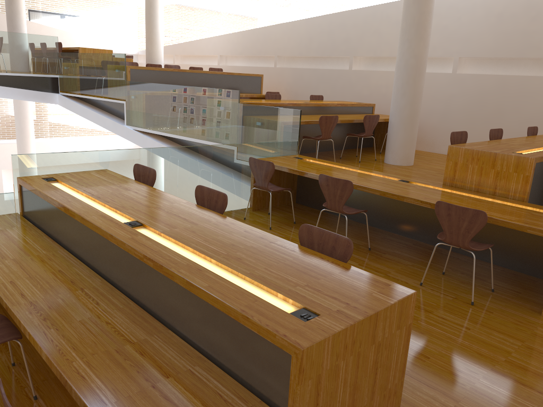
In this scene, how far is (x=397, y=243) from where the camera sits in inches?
182

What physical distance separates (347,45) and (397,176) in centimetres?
553

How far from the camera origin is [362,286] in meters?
2.14

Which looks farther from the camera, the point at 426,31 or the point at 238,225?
the point at 426,31

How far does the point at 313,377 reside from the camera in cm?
169

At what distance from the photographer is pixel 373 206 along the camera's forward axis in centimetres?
507

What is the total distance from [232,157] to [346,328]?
366cm

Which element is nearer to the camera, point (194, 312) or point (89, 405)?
point (89, 405)

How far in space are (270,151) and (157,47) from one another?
7.22 m

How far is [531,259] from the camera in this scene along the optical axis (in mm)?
3976

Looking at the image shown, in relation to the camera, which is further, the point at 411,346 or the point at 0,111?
the point at 0,111

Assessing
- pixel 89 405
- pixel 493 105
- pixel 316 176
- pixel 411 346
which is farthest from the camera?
pixel 493 105

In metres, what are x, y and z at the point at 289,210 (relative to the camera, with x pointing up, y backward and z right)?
(-0.08, -5.55, 0.21)

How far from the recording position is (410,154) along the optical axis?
6841mm

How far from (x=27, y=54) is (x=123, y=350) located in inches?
358

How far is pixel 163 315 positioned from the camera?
234cm

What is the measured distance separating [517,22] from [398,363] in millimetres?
6867

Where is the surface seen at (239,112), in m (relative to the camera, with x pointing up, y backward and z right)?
(1.25, -6.40, -0.43)

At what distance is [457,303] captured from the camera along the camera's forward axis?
339cm

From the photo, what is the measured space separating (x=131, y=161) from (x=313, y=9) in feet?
23.4

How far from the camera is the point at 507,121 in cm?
746

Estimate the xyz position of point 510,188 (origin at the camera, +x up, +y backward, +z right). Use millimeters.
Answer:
(126, -4069, 2067)

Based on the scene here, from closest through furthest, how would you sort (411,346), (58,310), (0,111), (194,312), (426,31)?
(194,312)
(58,310)
(411,346)
(426,31)
(0,111)
